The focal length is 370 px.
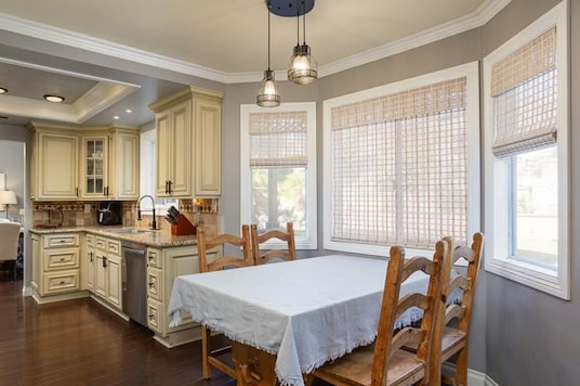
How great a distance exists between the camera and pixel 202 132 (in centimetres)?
352

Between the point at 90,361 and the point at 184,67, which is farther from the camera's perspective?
the point at 184,67

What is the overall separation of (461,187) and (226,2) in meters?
1.99

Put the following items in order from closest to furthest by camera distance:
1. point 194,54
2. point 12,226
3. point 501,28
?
point 501,28 → point 194,54 → point 12,226

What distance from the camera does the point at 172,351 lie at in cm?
298

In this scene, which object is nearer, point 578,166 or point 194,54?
point 578,166

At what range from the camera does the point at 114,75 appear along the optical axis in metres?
3.04

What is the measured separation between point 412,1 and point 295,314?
206 centimetres

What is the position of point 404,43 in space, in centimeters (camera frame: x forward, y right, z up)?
(295, 87, 115)

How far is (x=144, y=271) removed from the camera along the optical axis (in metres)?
3.38

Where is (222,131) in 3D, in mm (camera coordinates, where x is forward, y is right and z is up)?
(3654, -680, 606)

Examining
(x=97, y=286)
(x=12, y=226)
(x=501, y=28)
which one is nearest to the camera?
(x=501, y=28)

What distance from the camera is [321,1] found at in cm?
236

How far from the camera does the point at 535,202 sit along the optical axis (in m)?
2.23

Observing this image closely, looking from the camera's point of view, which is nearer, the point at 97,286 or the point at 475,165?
the point at 475,165

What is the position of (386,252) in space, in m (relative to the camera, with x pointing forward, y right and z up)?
(3.03, 0.78, -0.48)

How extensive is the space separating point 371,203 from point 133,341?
2437mm

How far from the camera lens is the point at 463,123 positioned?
266cm

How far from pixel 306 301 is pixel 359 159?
5.92ft

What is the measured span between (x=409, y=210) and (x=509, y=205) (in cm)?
67

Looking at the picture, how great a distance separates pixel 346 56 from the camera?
10.7ft

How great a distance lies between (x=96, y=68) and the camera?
9.46 feet

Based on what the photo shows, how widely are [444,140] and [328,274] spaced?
1322mm
